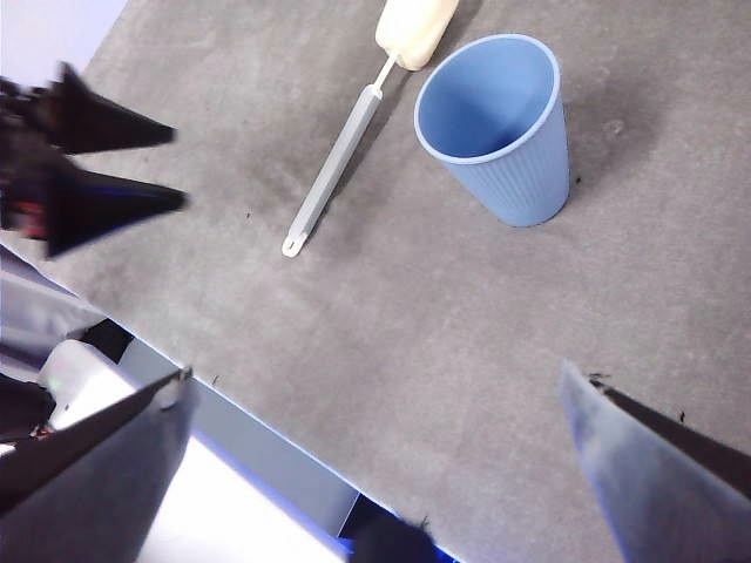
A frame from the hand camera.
Question: Sliding the cup straight sideways out of the frame, which way is the longer trip, right or left? Format: JSON
Answer: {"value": "left"}

Question: To tap the cup on the edge nearest to the gripper, which edge should the gripper aim for, left or right as seen by the camera? Format: JSON
Answer: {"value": "left"}

